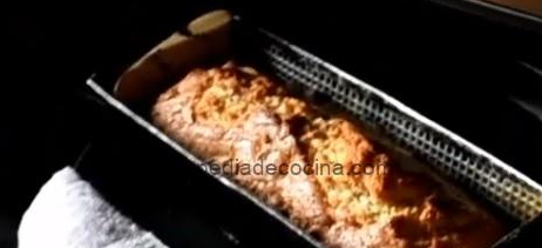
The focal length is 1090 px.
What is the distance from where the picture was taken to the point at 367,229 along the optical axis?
68 cm

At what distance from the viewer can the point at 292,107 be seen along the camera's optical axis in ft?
2.50

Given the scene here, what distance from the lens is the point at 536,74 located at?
25.4 inches

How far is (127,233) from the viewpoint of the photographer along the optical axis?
763 millimetres

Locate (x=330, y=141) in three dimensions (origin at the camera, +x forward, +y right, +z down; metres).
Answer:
(0.74, 0.04, 0.01)

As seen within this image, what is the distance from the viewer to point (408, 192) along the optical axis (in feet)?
2.32

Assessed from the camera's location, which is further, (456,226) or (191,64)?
(191,64)

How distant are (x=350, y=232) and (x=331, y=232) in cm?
1

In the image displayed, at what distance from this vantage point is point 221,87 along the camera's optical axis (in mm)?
782

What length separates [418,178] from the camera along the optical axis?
2.36 feet

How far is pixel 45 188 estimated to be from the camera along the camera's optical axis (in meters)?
0.80

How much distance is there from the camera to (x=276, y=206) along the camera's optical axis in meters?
0.71

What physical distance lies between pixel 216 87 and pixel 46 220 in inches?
6.1

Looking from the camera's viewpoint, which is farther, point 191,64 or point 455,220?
point 191,64

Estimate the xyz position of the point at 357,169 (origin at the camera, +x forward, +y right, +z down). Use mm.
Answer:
(719, 57, 30)

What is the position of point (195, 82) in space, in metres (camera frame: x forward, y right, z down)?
(0.79, -0.05, -0.03)

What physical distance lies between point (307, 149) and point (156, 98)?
0.42 ft

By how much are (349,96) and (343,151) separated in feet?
0.18

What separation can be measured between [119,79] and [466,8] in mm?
319
